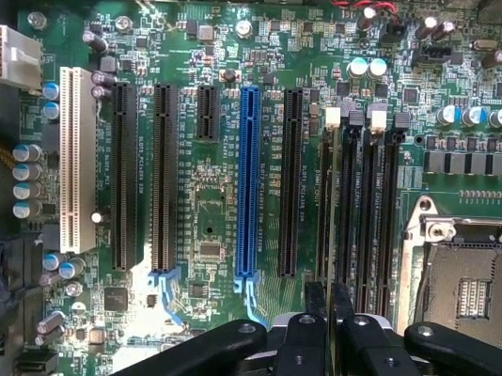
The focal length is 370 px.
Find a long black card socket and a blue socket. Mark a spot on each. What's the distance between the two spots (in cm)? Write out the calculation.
Long black card socket: pixel (291, 183), depth ≈ 17.9 cm
Blue socket: pixel (246, 183), depth ≈ 17.7 cm
Offset in the image plane ≈ 2.1 cm
Depth offset = 17.9 − 17.7 = 0.2 cm
Distance = √(offset in the image plane² + depth offset²) = √(2.1² + 0.2²) = 2.1 cm
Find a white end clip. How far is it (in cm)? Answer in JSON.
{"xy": [333, 117], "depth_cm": 16.3}
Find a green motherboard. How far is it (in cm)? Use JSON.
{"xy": [211, 234], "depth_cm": 18.4}
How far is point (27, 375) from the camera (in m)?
0.182
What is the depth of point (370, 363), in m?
0.086
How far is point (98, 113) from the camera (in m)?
0.177
